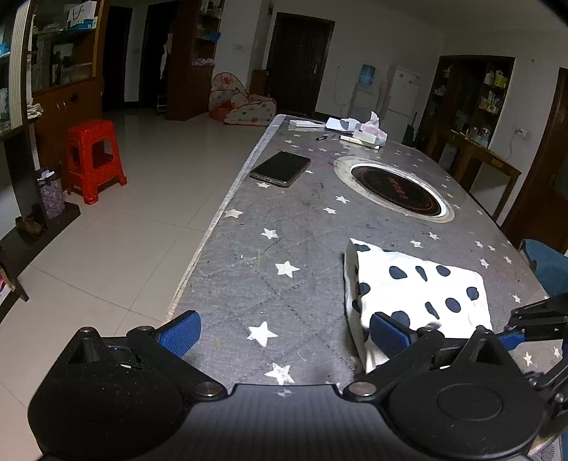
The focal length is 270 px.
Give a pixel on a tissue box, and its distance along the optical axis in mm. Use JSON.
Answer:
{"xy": [369, 133], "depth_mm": 811}

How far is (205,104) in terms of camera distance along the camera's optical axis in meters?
3.61

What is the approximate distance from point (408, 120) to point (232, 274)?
486.9 centimetres

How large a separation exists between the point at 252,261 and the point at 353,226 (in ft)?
0.59

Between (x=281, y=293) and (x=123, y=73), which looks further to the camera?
(x=123, y=73)

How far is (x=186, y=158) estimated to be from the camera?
2.18 meters

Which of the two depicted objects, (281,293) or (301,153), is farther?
(301,153)

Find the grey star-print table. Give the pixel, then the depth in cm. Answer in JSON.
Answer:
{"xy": [284, 220], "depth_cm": 37.3}

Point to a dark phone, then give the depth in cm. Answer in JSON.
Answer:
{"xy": [280, 168], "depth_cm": 50.0}

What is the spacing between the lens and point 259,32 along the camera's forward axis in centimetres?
315.5

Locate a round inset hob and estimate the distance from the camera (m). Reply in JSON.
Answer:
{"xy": [397, 187], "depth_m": 0.594}

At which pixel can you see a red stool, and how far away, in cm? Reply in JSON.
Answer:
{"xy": [94, 159], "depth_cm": 132.5}

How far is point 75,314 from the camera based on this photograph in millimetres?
819

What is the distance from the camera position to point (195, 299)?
240 millimetres

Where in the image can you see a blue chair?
[550, 266]

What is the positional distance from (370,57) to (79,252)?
5.07 metres

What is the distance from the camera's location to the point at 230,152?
2.40m

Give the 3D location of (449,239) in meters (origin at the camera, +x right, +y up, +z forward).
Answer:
(0.315, 0.019, 0.436)

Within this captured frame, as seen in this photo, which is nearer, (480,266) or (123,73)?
(480,266)

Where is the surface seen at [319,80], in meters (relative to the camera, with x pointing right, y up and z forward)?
(0.623, 3.095, 4.104)

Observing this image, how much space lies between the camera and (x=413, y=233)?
41.9cm

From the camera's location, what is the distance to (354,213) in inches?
16.86

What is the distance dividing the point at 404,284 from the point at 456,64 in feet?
16.49
